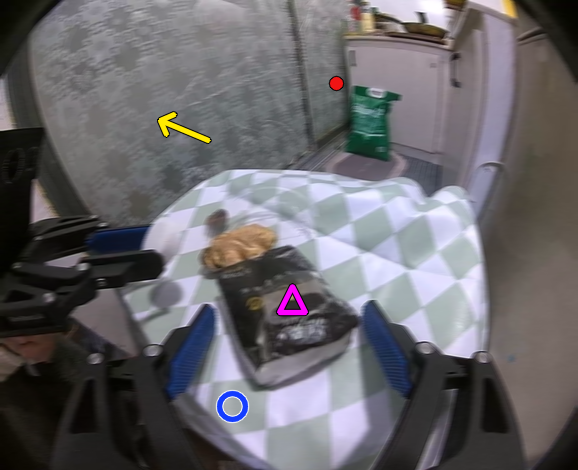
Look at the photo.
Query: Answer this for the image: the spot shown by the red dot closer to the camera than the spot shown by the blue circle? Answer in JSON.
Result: {"value": false}
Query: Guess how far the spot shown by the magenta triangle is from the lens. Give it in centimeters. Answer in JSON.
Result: {"value_cm": 10.1}
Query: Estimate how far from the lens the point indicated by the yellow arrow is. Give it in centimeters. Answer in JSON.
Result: {"value_cm": 40.0}
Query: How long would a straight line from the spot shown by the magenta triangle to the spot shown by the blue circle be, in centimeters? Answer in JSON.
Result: {"value_cm": 6.1}
